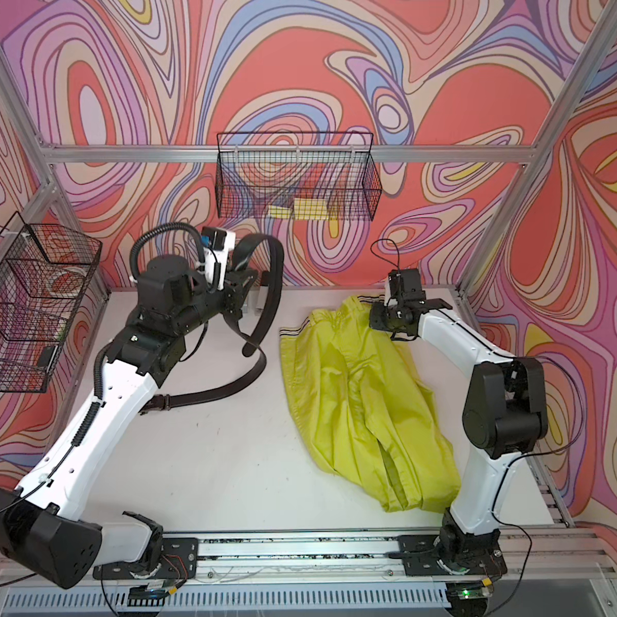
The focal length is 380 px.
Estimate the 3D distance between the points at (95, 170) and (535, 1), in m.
1.010
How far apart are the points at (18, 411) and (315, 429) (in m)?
0.679
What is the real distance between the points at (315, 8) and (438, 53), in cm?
27.3
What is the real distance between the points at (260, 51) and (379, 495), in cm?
96.1
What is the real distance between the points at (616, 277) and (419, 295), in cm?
35.7
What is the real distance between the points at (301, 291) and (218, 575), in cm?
82.7
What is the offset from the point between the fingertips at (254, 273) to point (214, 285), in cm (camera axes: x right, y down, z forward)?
-6.2, 2.9, -7.7
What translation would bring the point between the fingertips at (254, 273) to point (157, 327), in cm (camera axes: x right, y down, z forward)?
-13.3, 9.6, -14.7
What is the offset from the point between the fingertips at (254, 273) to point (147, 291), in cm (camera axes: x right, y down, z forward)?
-13.5, 4.9, -18.4
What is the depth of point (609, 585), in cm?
72.7
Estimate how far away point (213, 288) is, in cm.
59.7
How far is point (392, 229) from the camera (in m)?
1.118
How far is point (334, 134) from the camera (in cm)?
91.2
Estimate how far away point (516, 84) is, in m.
0.819
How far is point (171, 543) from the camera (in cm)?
75.8
